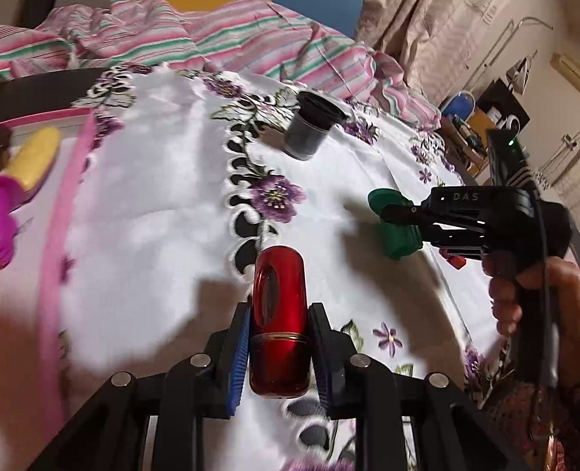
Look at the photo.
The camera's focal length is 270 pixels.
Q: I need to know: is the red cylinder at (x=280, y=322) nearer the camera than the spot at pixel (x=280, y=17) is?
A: Yes.
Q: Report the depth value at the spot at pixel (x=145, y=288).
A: 136 millimeters.
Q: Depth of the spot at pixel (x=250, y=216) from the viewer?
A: 199 millimeters.
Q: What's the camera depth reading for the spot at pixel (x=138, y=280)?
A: 137 millimeters.
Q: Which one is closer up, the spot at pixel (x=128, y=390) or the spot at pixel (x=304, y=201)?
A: The spot at pixel (x=128, y=390).
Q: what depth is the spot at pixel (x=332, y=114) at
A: 243 millimeters.
